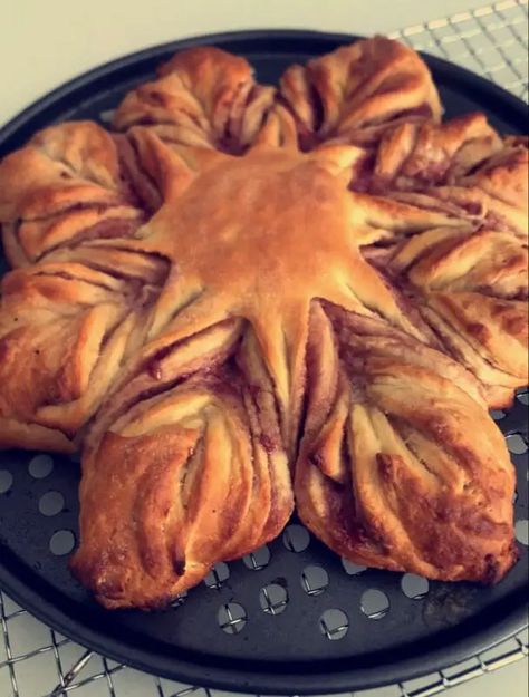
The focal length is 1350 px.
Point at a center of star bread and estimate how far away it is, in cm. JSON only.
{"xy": [261, 229], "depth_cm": 54.5}
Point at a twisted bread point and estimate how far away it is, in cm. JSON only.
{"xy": [183, 473], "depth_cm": 50.4}
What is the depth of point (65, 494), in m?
0.55
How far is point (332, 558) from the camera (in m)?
0.53
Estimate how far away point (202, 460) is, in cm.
50.2
